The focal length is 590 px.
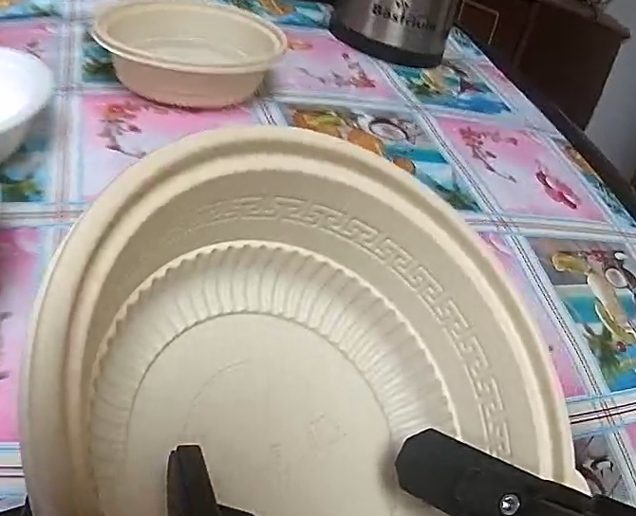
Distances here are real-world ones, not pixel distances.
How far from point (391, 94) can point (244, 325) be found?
1.293 feet

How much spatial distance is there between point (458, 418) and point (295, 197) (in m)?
0.081

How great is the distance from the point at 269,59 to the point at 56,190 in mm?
173

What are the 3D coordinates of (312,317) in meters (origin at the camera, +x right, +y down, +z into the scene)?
(-0.001, 0.017, 0.171)

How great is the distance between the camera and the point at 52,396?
0.087m

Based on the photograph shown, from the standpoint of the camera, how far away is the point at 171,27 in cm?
45.0

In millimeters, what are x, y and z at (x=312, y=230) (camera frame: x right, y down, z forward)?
(-1, -8, 167)

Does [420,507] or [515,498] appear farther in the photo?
[420,507]

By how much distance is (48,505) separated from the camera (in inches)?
3.07

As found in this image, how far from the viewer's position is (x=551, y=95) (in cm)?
155.6

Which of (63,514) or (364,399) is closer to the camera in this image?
(63,514)

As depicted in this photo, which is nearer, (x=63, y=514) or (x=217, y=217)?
(x=63, y=514)

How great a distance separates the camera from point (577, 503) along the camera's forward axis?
10.9cm

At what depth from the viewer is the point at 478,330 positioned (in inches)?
6.68

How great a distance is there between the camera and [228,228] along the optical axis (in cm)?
15.4

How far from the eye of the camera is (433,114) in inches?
19.74

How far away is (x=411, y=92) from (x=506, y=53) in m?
1.111

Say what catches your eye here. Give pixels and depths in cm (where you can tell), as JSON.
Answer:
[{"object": "beige bowl", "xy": [189, 49]}, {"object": "beige ribbed plate", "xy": [298, 354], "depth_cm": 16.5}]
